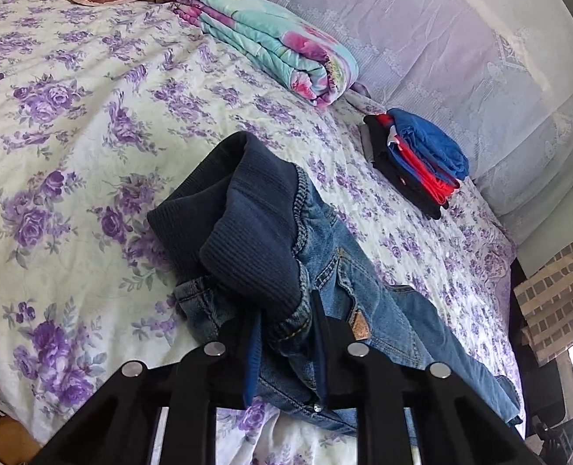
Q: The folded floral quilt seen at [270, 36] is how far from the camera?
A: 433mm
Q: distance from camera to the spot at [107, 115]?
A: 140mm
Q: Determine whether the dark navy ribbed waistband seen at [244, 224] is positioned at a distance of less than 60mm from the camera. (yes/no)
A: no
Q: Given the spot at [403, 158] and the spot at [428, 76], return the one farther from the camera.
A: the spot at [428, 76]
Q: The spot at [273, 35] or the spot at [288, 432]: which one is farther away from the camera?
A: the spot at [273, 35]
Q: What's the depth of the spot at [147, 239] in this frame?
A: 136mm
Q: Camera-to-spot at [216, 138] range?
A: 237mm
